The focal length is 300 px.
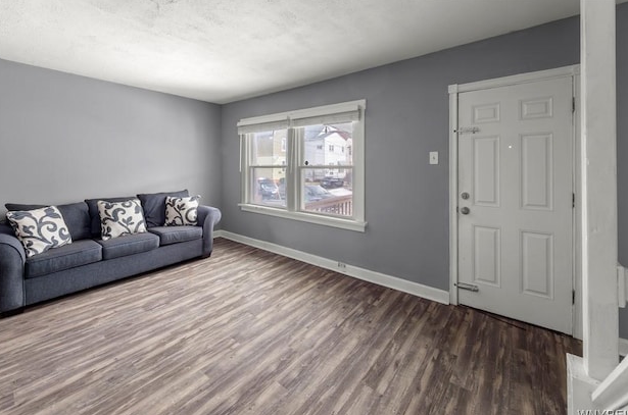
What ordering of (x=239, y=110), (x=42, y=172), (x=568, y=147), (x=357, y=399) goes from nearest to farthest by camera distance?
(x=357, y=399)
(x=568, y=147)
(x=42, y=172)
(x=239, y=110)

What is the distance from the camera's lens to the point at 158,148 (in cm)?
446

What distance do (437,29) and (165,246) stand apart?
3664 millimetres

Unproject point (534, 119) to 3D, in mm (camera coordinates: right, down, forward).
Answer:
(1752, -697, 2390)

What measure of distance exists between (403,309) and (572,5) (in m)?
2.61

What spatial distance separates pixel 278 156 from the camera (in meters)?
4.57

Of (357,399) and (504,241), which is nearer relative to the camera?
(357,399)

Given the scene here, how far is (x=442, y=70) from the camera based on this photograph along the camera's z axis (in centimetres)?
283

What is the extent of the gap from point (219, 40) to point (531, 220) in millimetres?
3082

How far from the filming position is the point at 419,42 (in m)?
2.67

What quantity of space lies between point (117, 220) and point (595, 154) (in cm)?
410

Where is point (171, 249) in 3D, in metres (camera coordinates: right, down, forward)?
(-1.81, 0.53, 3.74)

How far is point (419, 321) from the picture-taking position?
8.27ft

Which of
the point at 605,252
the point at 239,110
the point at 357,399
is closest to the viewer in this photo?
the point at 605,252

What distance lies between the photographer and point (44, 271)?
106 inches

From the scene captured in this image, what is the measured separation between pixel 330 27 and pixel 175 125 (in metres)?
3.20

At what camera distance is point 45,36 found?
2.58m

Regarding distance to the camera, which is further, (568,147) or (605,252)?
(568,147)

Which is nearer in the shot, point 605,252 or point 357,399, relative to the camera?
point 605,252

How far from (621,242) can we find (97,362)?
145 inches

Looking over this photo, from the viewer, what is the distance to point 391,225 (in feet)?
10.6

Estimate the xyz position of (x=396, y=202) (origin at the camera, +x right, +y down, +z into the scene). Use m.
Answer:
(0.89, -0.05, 3.20)

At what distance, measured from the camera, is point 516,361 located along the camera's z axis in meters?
1.99
